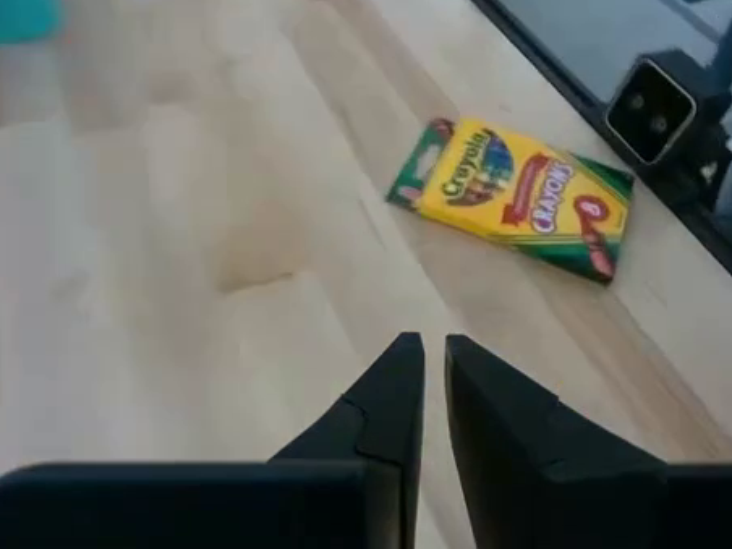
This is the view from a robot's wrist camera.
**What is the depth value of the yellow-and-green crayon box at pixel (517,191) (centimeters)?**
26.0 cm

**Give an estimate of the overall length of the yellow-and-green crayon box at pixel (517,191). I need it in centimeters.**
11.3 cm

